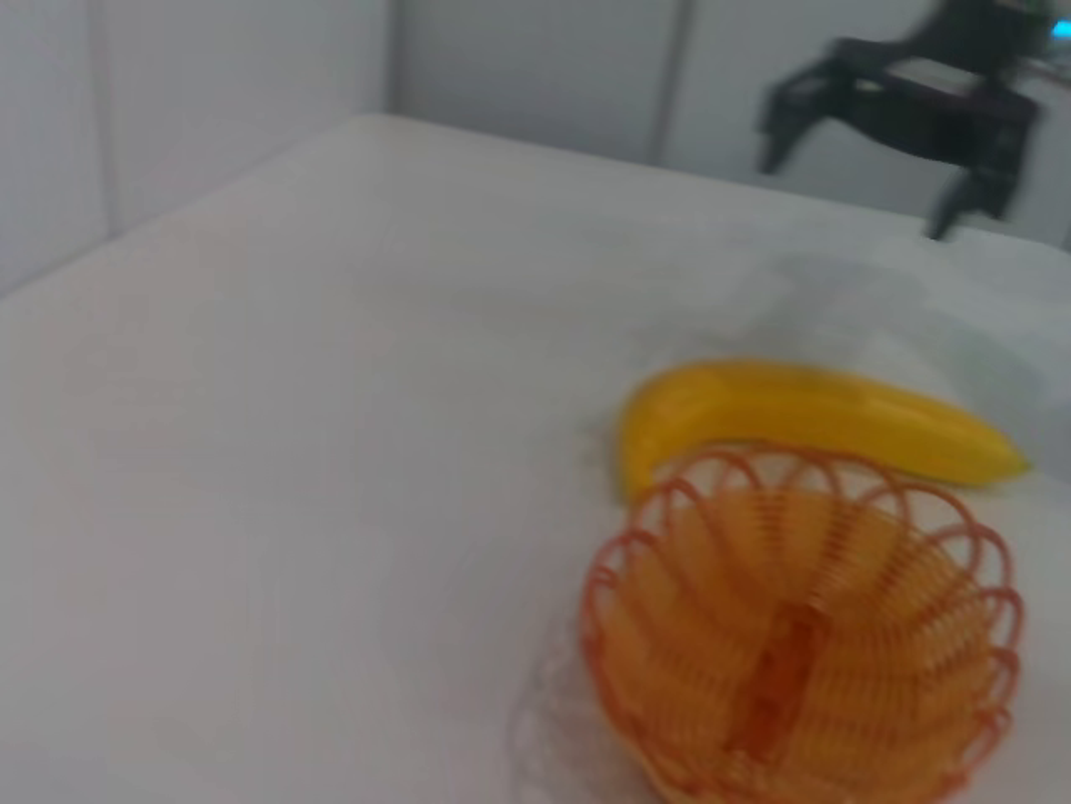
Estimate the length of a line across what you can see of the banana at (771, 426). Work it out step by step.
Physical span ≈ 16.3 cm
Opposite edges: (616, 433), (977, 417)
Apparent span = √((977 - 616)² + (433 - 417)²) = 361 px
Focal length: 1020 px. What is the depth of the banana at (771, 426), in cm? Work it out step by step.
Depth = focal length × physical span / apparent span = 1020 × 16.3 / 361 = 46.1 cm
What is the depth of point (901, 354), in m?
0.56
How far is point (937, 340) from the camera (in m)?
0.58
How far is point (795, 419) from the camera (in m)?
0.45
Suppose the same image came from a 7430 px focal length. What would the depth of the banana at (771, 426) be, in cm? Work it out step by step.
Depth = focal length × physical span / apparent span = 7430 × 16.3 / 361 = 335.5 cm
